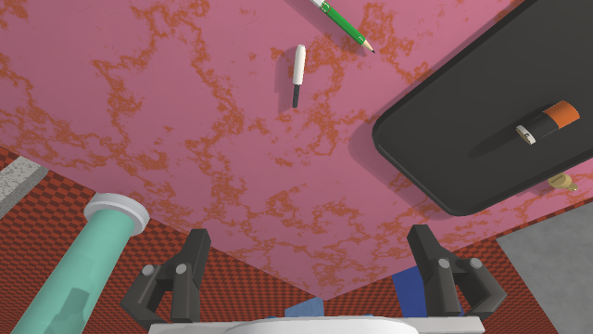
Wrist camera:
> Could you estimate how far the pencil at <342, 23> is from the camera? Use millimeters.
250 millimeters
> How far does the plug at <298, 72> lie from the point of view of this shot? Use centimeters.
27.8 centimeters
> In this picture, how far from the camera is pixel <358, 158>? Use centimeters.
36.7 centimeters
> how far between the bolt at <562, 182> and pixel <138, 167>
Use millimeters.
601 millimeters
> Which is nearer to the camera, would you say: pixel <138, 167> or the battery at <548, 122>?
the battery at <548, 122>
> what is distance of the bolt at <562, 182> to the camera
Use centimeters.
37.2 centimeters
